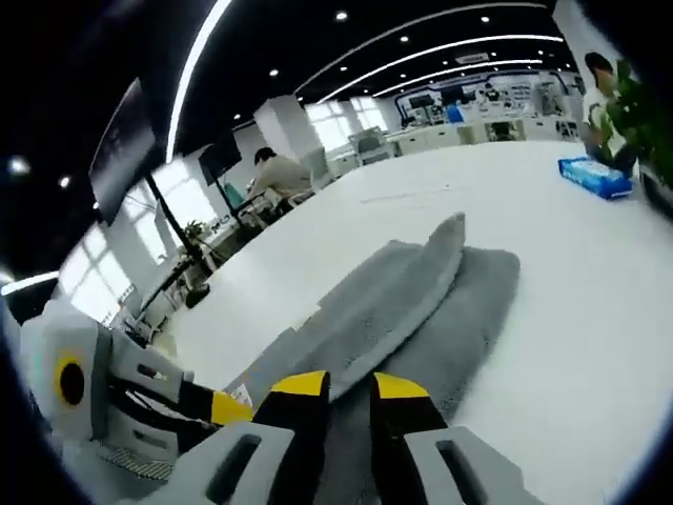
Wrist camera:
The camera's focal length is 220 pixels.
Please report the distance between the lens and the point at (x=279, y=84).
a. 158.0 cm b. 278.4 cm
b. 278.4 cm
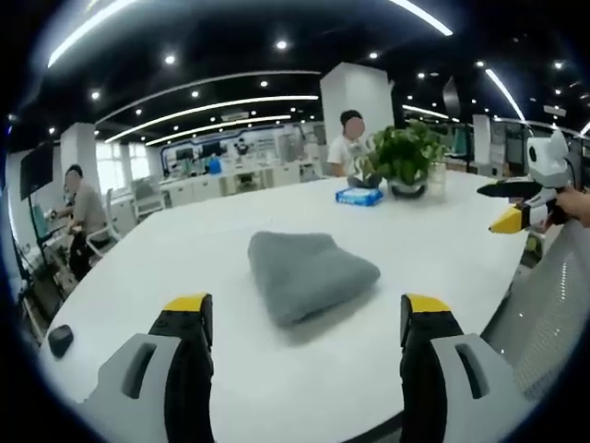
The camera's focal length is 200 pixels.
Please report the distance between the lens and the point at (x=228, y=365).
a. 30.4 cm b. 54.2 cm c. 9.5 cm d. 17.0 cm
d. 17.0 cm
